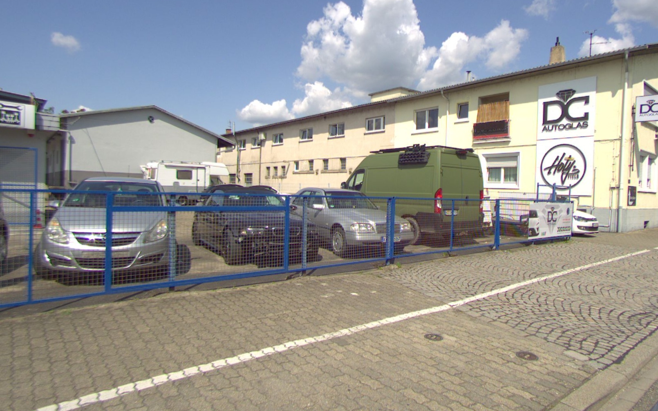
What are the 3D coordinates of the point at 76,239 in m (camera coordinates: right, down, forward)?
(-3.24, 0.41, 5.39)

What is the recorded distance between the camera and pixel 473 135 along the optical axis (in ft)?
71.5

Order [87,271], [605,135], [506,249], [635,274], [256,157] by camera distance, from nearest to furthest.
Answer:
1. [87,271]
2. [635,274]
3. [506,249]
4. [605,135]
5. [256,157]

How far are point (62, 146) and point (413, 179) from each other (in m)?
32.1

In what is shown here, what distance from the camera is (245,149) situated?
4350 centimetres

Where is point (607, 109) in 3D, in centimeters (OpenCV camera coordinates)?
(1188, -394, 1668)

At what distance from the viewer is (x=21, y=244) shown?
4.20 m

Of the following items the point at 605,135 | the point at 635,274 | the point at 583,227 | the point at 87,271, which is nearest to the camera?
the point at 87,271

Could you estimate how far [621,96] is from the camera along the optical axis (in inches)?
640

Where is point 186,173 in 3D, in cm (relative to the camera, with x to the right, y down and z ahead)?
(-923, -199, 2683)

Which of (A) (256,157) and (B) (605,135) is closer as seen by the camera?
(B) (605,135)

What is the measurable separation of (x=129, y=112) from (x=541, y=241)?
29.7 meters

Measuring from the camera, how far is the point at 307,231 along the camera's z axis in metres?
7.72

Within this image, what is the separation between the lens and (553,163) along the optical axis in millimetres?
18470

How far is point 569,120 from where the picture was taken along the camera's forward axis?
17.8 metres

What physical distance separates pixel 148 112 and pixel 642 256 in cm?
3210

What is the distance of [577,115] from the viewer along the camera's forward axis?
17.6 meters

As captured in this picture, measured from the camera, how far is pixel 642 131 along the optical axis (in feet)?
55.2

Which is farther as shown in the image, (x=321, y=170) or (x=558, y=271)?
(x=321, y=170)

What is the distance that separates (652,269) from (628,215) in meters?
10.1

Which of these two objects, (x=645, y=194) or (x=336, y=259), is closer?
(x=336, y=259)

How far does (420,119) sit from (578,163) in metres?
10.0

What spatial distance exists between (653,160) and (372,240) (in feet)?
59.4
